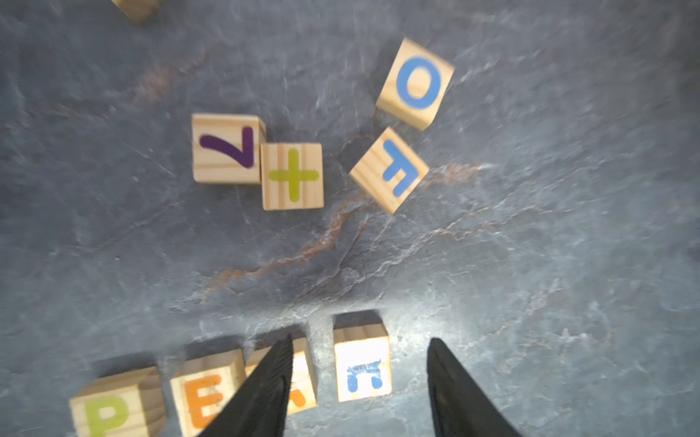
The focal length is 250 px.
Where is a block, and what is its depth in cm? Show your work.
Location: (412, 94)
Opposite edges: (388, 73), (443, 97)
Apparent span = √((443 − 388)² + (97 − 73)²) = 60 px
Physical span ≈ 3.0 cm
Depth = focal length × physical span / apparent span = 250 × 3.0 / 60 = 12.5 cm
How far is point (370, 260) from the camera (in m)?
0.14
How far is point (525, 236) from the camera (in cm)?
14.9
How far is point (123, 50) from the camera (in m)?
0.12
